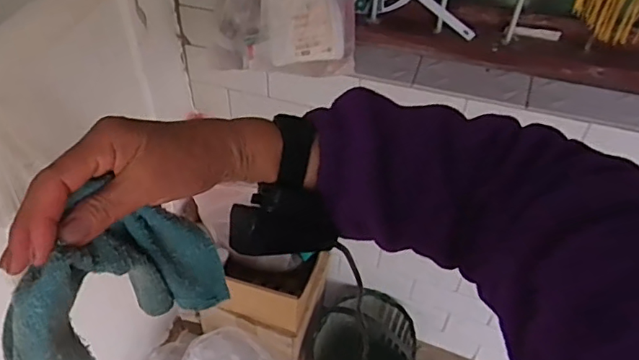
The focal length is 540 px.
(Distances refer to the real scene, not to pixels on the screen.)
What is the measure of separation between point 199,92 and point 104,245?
3.334 feet

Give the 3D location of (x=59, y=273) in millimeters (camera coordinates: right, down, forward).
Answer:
(-140, 51, 273)

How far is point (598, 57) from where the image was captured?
1.047m

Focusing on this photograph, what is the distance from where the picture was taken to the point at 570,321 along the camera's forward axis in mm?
293

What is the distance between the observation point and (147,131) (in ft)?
1.003

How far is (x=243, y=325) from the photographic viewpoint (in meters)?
1.336

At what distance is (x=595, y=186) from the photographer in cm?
36.2

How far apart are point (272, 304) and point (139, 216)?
40.35 inches

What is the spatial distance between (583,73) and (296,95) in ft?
1.723

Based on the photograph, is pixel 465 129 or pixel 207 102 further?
pixel 207 102

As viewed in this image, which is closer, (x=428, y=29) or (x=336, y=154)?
(x=336, y=154)

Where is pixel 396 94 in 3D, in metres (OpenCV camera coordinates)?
(0.140, -0.165, 1.082)

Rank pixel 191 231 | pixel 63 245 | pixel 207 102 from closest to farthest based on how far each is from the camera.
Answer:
1. pixel 63 245
2. pixel 191 231
3. pixel 207 102

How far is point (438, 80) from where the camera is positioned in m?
1.118

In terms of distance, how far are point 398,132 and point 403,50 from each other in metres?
0.819

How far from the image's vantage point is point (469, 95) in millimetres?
1069

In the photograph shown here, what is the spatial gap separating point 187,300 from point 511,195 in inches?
8.62

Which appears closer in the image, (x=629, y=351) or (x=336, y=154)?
(x=629, y=351)

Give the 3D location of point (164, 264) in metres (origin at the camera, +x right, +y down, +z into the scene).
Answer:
(-0.102, 0.055, 0.343)

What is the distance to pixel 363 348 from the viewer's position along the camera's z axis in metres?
1.500

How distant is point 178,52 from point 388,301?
0.894 meters

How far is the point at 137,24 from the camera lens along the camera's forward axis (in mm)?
997

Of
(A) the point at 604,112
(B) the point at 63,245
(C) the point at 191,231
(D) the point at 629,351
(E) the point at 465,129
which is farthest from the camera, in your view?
(A) the point at 604,112
